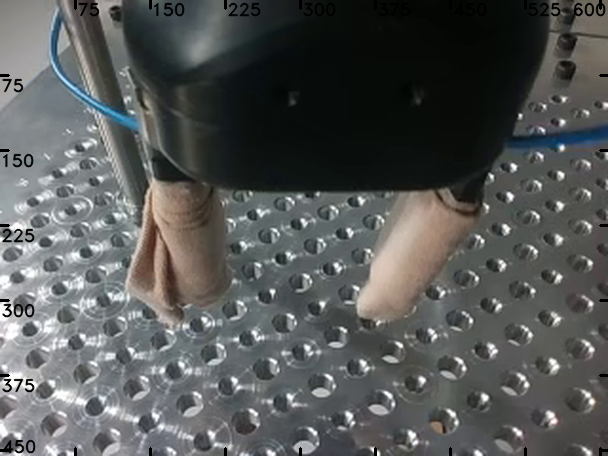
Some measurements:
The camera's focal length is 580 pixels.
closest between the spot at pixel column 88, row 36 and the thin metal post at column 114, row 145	The spot at pixel column 88, row 36
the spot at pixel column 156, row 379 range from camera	19.7 cm
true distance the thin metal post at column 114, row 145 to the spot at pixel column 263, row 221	6.8 cm
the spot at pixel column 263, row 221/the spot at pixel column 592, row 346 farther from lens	The spot at pixel column 263, row 221
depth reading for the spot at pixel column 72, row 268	23.2 cm
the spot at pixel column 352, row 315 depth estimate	21.4 cm
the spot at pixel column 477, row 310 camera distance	21.5 cm
